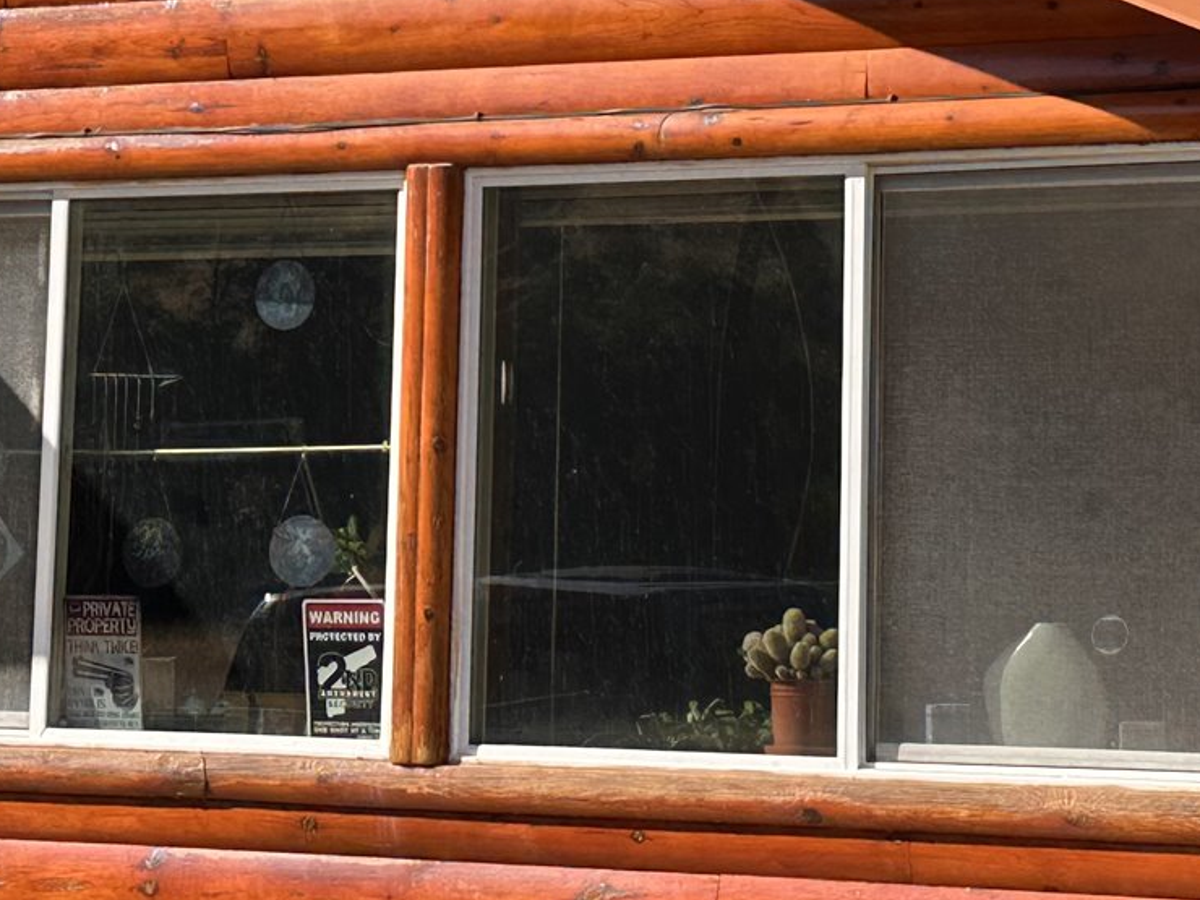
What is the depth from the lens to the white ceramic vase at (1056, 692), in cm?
722.3
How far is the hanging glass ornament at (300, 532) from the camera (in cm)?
805.5
